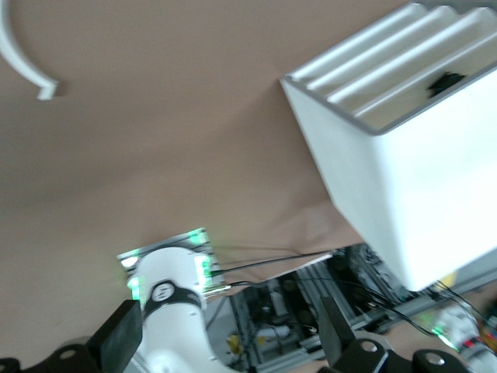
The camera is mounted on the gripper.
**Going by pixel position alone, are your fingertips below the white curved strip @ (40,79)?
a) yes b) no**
a

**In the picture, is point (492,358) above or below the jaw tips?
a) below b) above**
a

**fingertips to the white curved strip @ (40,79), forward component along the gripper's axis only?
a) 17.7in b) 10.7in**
b

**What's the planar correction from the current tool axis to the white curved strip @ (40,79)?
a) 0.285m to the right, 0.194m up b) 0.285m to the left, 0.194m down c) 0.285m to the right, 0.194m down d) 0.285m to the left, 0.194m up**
d

